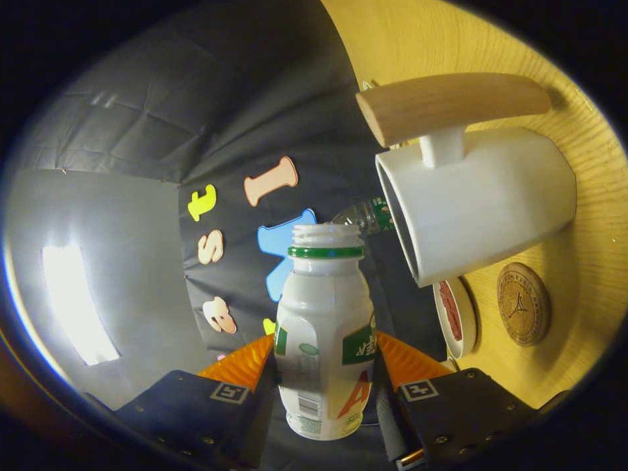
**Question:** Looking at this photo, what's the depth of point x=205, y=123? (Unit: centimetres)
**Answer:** about 92.2 centimetres

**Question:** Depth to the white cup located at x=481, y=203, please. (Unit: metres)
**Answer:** about 0.054 metres

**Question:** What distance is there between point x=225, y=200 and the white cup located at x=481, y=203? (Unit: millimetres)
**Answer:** about 1163 millimetres

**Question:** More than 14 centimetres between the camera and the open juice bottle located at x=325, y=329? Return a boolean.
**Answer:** false

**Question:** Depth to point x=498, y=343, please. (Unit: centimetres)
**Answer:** about 12.8 centimetres

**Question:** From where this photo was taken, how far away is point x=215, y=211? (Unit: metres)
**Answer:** about 1.108 metres

